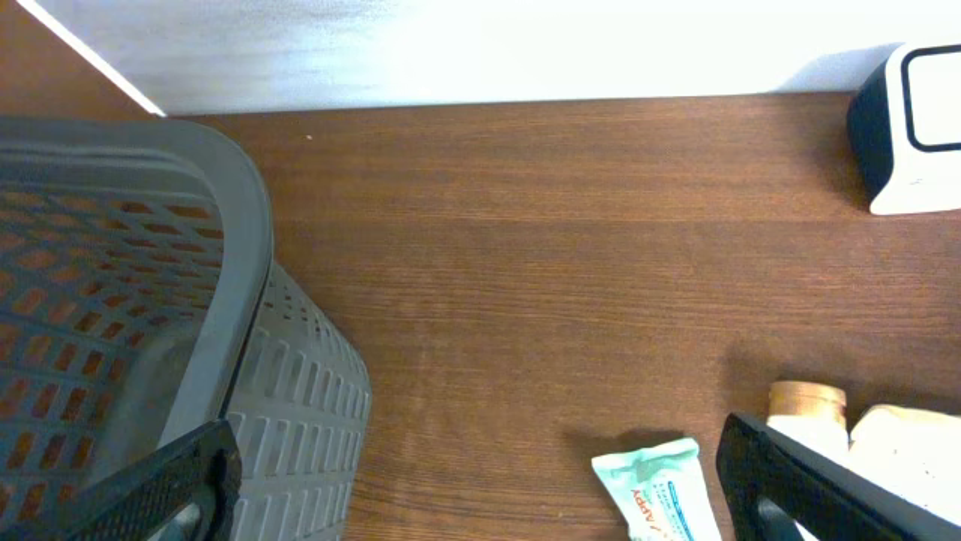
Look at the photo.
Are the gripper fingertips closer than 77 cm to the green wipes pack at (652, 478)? yes
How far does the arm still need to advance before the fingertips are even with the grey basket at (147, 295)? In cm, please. 30.0 cm from the fingertips.
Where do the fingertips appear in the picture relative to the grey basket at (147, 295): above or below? In the picture, the fingertips are below the grey basket at (147, 295).
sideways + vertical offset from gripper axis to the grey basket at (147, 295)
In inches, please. The gripper should go 11.6 in left and 5.2 in down.
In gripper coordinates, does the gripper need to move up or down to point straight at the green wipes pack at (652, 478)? You'd move down.
